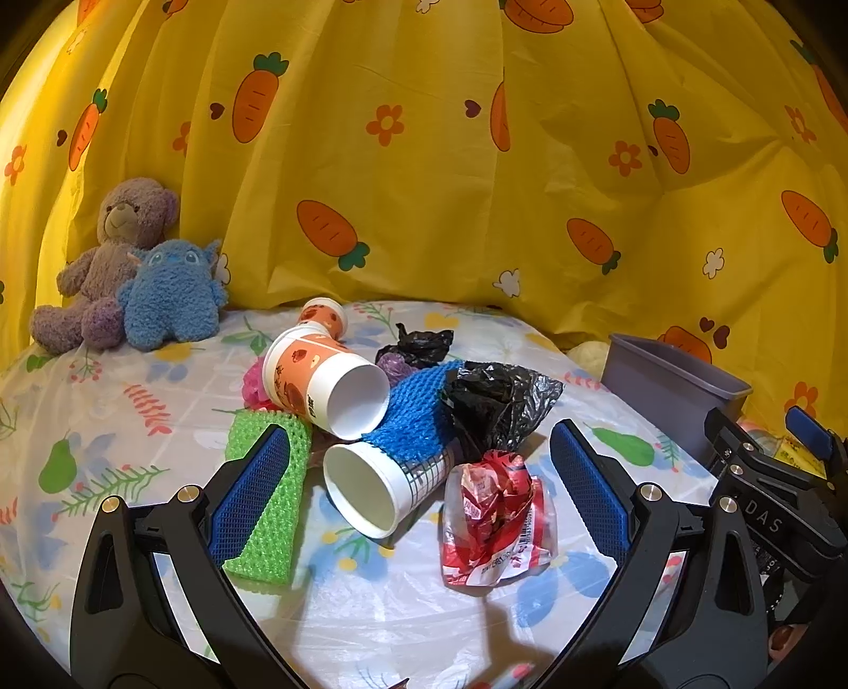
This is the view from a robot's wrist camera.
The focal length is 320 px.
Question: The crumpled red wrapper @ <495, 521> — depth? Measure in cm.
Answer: About 15.7 cm from the camera.

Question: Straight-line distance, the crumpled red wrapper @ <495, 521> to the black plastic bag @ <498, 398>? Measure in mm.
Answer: Just about 87 mm.

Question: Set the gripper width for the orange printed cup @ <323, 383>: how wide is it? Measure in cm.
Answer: That'd be about 5.4 cm.

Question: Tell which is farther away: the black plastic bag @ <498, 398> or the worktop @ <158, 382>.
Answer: It's the worktop.

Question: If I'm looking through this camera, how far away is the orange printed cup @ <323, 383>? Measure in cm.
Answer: Roughly 19.0 cm.

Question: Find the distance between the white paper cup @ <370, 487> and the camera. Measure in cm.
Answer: It's roughly 18.5 cm from the lens.

